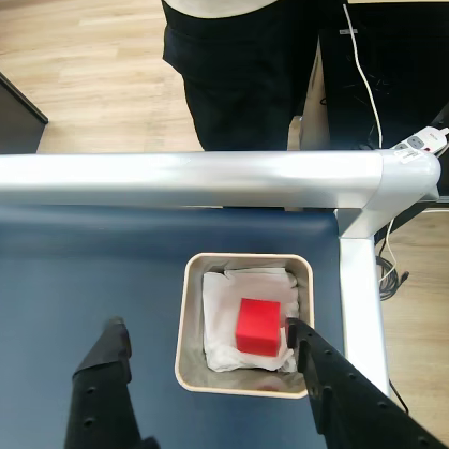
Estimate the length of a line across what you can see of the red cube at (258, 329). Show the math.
Real size ≈ 3.3 cm
Edge pixels: (255, 355), (262, 301)
Size in the image = √((262 - 255)² + (355 - 301)²) = 54 px
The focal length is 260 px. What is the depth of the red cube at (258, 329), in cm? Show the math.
Distance = focal length × real size / size in the image = 260 × 3.3 / 54 = 15.9 cm
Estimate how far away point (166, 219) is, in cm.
25.7
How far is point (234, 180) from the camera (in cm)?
15.9
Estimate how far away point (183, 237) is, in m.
0.250
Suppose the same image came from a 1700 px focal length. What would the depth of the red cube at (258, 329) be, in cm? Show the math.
Distance = focal length × real size / size in the image = 1700 × 3.3 / 54 = 103.9 cm
